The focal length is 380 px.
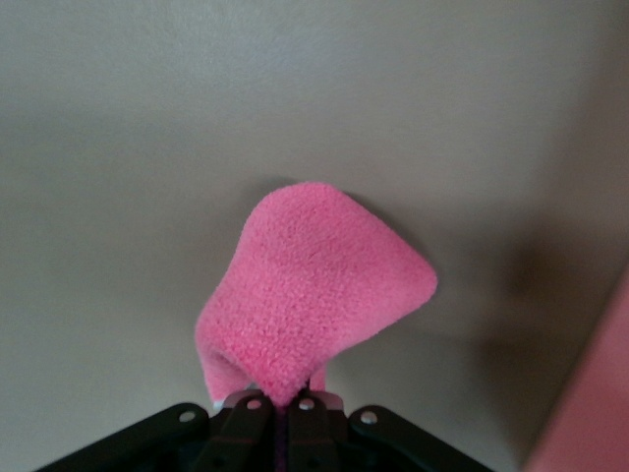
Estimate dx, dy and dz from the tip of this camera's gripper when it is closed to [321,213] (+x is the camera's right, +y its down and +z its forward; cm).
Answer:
(1.3, -7.0, 0.2)

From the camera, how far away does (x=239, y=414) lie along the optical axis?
4.44 inches

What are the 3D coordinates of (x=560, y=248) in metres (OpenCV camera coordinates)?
(0.129, 0.006, 0.200)

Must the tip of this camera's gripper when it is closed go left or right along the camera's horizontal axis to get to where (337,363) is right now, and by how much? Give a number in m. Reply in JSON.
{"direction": "right", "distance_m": 0.024}

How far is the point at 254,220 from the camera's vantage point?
0.560 feet

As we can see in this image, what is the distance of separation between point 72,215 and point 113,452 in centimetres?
18.0

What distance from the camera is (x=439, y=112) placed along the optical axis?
189mm

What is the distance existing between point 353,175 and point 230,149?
0.223 feet

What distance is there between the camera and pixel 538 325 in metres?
0.214

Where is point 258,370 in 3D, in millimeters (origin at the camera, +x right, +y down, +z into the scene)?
(-20, 45, 130)

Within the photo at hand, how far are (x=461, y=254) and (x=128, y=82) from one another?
0.666 ft

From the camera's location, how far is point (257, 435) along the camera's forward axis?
0.332 feet

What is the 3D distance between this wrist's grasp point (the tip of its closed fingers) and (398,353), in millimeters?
90

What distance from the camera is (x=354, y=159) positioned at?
20.0 cm

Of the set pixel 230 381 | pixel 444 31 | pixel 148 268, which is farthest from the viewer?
pixel 148 268

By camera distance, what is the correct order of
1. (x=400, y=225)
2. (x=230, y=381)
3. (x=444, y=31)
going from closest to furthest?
(x=230, y=381) → (x=444, y=31) → (x=400, y=225)

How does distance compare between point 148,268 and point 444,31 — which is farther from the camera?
point 148,268

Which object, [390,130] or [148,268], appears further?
[148,268]

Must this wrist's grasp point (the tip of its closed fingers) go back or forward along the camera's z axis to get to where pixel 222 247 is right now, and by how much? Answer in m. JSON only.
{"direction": "forward", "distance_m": 0.060}

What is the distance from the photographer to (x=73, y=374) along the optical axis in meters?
0.266

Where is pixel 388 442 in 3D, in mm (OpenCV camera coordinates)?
(19, 53, 99)

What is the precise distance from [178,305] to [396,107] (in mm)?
174

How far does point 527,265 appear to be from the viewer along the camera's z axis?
0.673 ft

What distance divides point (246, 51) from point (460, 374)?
0.218m

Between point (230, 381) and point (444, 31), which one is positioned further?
point (444, 31)

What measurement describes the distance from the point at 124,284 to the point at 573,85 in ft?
0.888

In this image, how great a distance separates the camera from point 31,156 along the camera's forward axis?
0.222 meters
